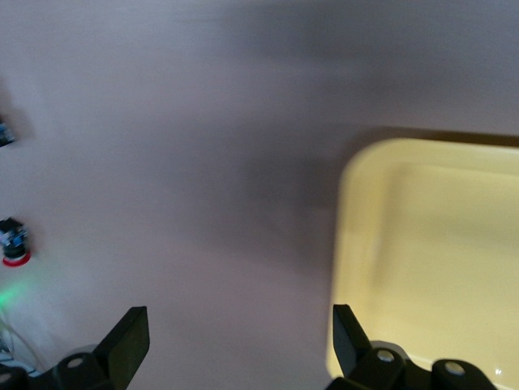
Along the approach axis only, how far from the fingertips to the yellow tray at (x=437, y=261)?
Approximately 2.7in.
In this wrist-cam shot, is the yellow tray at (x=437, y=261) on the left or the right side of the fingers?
Going by the photo, right.
